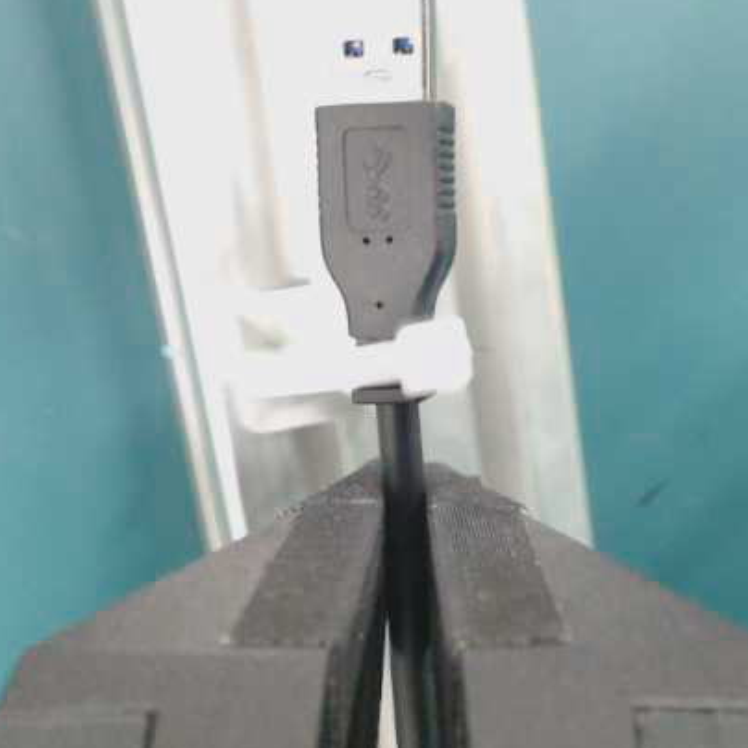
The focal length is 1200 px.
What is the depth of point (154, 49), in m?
0.173
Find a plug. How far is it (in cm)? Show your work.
Location: (387, 211)
Endpoints: (319, 166), (452, 164)
Span in pixels = √((452 − 319)² + (166 − 164)²) = 133 px
Physical span ≈ 1.3 cm
Depth = focal length × physical span ÷ span in pixels = 1200 × 1.3 ÷ 133 = 11.7 cm
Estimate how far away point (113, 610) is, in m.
0.100
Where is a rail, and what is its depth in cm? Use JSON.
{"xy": [497, 267], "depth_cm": 19.6}
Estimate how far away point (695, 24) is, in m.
0.221
